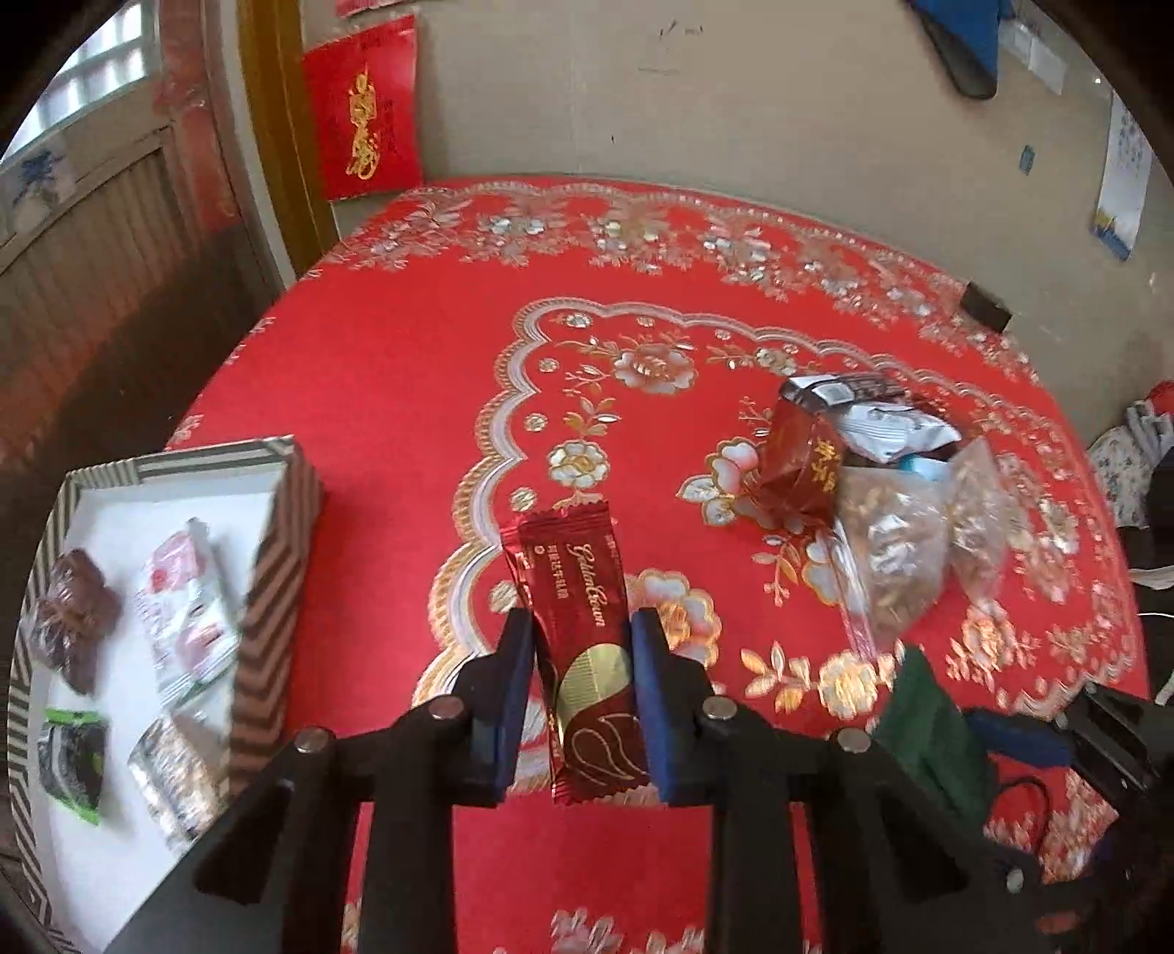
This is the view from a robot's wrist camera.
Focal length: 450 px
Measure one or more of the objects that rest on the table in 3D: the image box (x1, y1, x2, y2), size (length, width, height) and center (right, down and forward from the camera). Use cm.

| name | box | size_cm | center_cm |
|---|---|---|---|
| clear plastic snack bag | [833, 467, 949, 658] | [7.9, 4.8, 4.1] | [13.4, 3.0, 16.3] |

